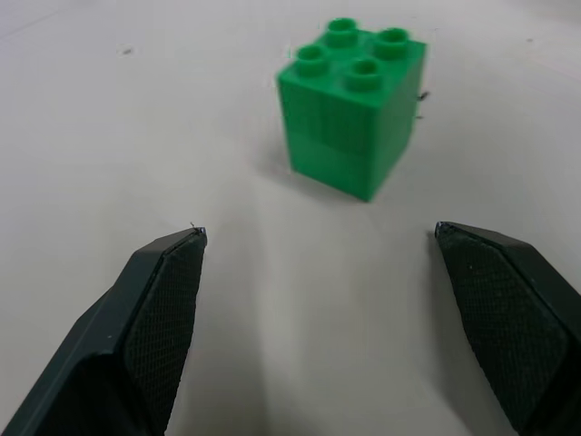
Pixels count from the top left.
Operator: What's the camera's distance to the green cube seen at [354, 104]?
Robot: 9.3 centimetres
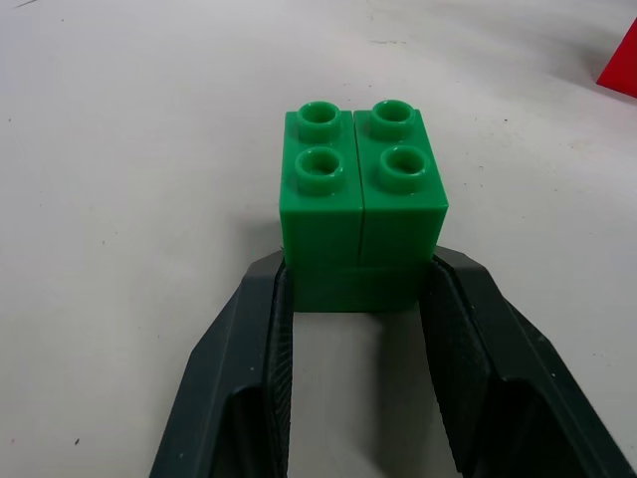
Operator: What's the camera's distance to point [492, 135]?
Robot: 14.8 centimetres
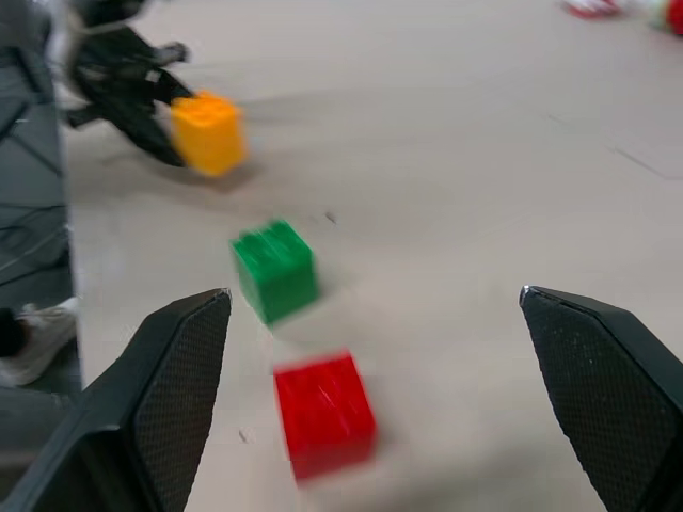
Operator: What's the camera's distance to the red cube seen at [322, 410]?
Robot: 14.8 centimetres
